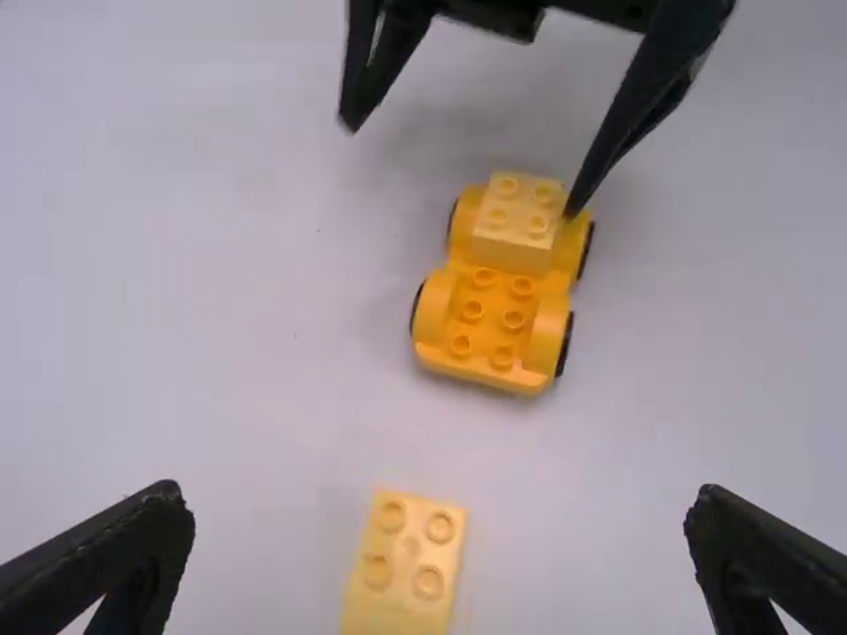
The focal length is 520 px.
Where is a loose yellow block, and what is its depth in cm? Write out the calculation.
Location: (404, 562)
Edge pixels: (356, 560), (457, 578)
Size in the image = sqrt((457 - 356)^2 + (578 - 560)^2) = 103 px
Physical size ≈ 3.1 cm
Depth = focal length * physical size / size in the image = 520 * 3.1 / 103 = 15.7 cm
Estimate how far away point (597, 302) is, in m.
0.226
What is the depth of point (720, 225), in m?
0.244
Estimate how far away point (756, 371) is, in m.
0.207
